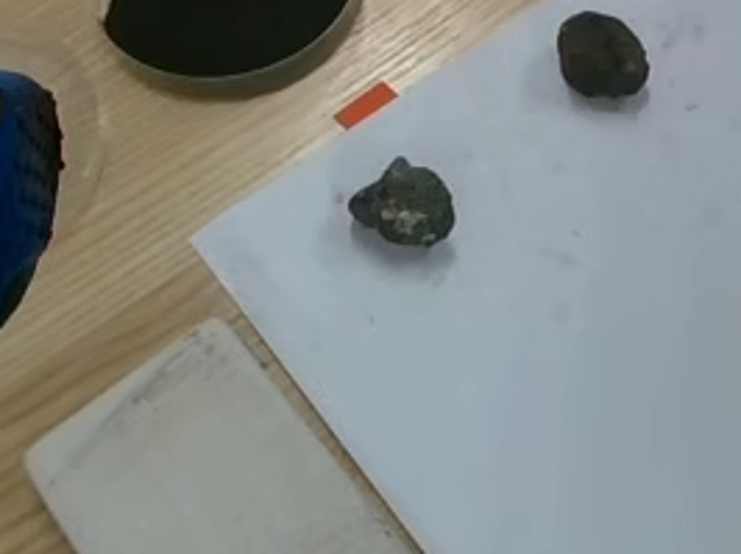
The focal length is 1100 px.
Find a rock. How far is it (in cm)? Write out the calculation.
Pixel: (410, 210)
Endpoints: (379, 180), (440, 241)
Size in pixels = √((440 − 379)² + (241 − 180)²) = 86 px
Physical size ≈ 2.4 cm
Depth = focal length × physical size ÷ size in pixels = 1100 × 2.4 ÷ 86 = 30.7 cm
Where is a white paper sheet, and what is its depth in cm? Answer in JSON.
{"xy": [658, 413], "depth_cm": 28.0}
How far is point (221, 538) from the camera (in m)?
0.258
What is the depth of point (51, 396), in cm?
29.3
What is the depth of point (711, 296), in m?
0.296
